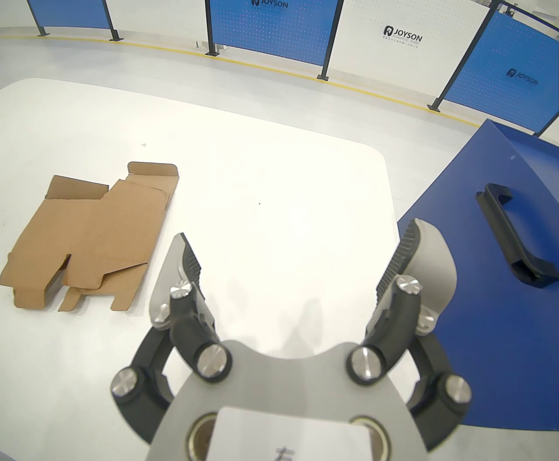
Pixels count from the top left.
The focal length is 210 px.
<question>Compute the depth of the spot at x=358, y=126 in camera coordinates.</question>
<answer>2.04 m.</answer>
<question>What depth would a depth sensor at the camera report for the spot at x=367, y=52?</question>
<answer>2.33 m.</answer>
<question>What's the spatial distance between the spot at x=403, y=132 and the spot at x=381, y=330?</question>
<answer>2.48 m.</answer>
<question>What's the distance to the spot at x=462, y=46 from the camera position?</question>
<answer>2.05 m.</answer>
